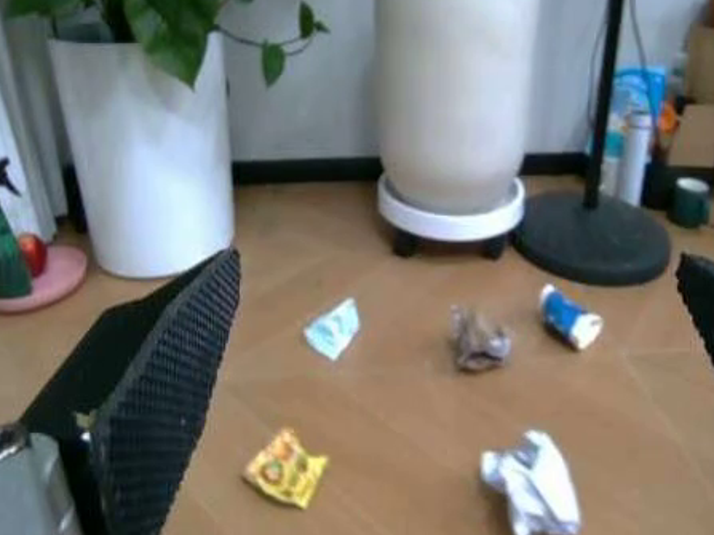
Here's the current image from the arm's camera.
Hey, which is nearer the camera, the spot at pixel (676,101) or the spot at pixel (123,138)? spot at pixel (123,138)
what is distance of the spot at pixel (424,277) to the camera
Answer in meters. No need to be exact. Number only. 1.2
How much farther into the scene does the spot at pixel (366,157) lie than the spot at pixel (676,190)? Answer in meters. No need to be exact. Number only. 0.3
